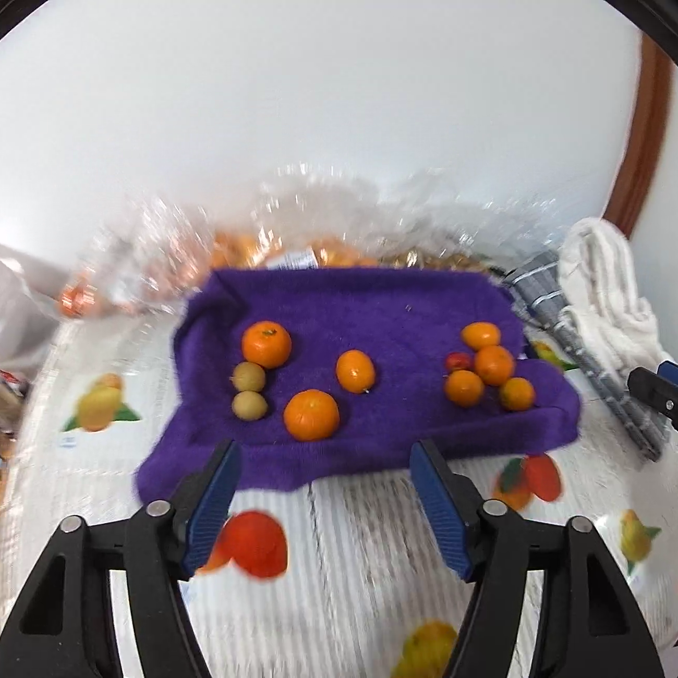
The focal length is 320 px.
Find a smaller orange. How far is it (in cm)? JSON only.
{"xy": [463, 387], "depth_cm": 25.5}
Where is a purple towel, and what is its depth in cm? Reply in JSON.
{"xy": [405, 318], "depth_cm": 34.0}
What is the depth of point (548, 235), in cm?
31.3
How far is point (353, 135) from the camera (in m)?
0.331
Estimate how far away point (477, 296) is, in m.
0.357
